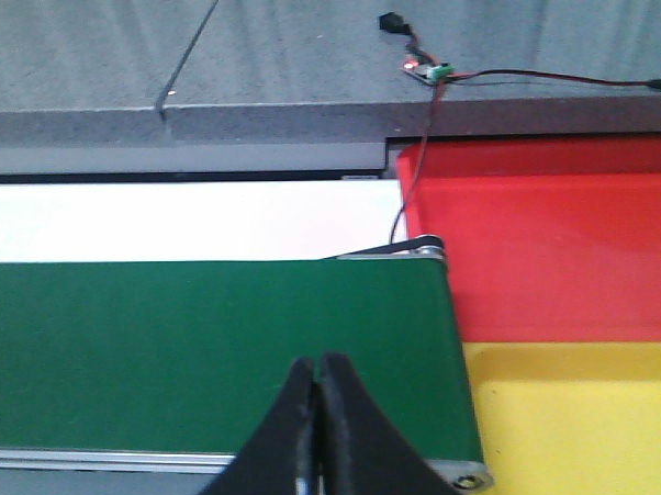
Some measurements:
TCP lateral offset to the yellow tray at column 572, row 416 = right 17.0cm
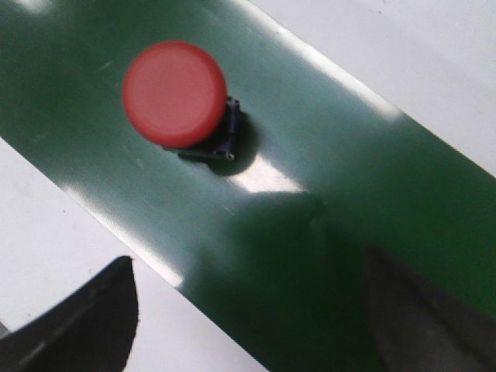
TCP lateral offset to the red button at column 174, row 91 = left 2.4cm
